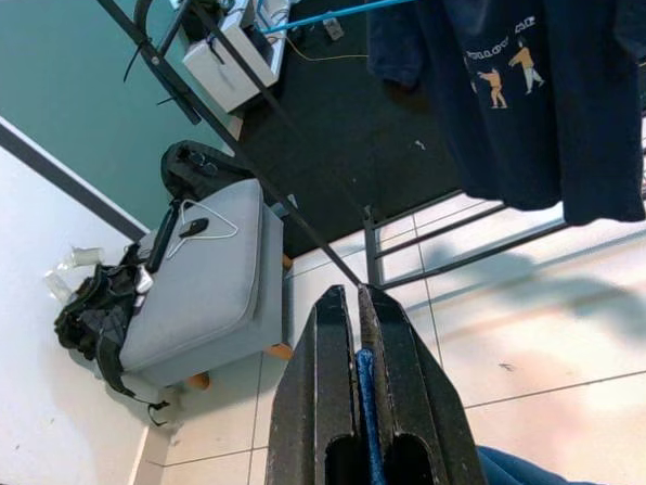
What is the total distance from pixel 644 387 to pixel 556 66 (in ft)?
1.900

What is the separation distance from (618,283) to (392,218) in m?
0.571

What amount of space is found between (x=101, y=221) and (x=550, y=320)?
126.4 centimetres

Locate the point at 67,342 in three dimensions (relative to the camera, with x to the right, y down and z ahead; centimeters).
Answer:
(-65.7, 25.6, 111.0)

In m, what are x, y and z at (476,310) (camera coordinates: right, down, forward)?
(0.349, 0.155, 1.006)

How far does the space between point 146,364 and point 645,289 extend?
3.618ft

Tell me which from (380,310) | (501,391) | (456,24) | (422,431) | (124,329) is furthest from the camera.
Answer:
(124,329)

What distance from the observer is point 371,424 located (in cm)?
7.3

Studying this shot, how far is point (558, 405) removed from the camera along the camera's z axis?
32.25 inches

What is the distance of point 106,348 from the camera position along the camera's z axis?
3.570 feet

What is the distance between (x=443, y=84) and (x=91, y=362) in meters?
1.129

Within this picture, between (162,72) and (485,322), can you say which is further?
(485,322)

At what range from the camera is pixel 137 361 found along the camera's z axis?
1.081m

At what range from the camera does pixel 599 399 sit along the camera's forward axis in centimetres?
79.0

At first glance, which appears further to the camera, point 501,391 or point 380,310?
point 501,391

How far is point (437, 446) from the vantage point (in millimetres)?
67

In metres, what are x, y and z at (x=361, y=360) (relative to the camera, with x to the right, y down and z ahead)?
(0.007, 0.022, 0.083)

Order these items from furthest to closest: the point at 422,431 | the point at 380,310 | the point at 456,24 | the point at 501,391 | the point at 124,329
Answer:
the point at 124,329
the point at 501,391
the point at 456,24
the point at 380,310
the point at 422,431

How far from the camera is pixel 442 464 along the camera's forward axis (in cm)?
6.5

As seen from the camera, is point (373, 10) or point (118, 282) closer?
point (373, 10)

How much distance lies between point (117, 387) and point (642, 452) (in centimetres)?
110.5

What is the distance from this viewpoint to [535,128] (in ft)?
2.065

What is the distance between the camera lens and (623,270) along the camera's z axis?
0.884 meters
